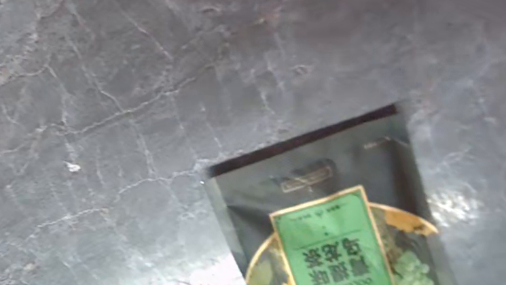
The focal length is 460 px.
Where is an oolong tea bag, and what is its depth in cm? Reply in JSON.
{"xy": [318, 202], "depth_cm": 18.3}
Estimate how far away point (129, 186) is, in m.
0.20
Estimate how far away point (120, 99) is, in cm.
19.7
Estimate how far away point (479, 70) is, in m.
0.16
